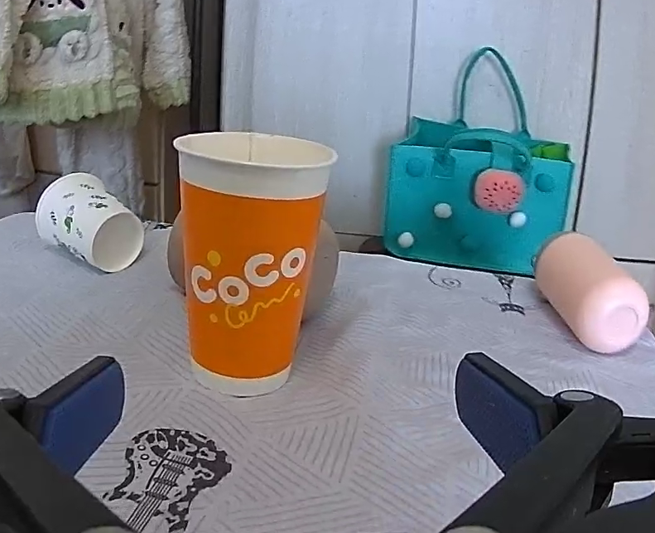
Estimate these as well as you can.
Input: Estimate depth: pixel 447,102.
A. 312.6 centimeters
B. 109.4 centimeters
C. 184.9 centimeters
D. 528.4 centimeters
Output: B
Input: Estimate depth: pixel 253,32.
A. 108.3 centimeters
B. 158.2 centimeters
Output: A
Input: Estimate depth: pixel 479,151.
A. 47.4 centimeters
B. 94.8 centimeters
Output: B
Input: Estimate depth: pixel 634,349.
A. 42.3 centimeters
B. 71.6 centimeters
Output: A
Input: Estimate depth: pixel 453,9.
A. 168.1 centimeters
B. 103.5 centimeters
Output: B
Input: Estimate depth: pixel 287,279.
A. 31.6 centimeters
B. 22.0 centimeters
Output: A
